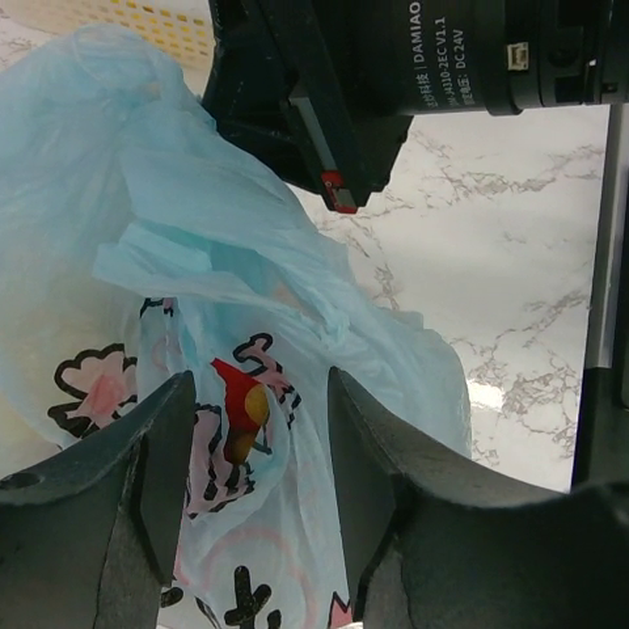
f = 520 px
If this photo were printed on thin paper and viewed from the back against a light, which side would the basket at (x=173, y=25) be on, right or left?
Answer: right
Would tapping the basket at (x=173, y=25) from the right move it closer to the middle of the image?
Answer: no
